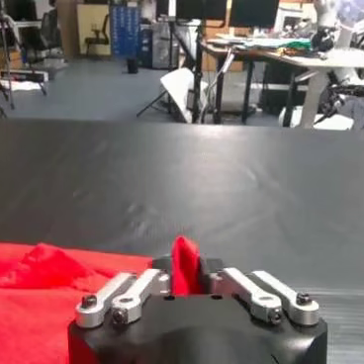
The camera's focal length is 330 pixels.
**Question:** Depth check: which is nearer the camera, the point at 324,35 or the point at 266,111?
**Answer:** point at 324,35

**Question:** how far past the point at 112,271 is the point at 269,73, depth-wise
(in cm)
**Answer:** 346.3

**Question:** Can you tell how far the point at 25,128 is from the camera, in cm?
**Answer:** 47.9

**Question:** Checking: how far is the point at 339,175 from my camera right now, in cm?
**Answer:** 38.1

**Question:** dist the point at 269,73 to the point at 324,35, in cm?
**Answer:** 145.8

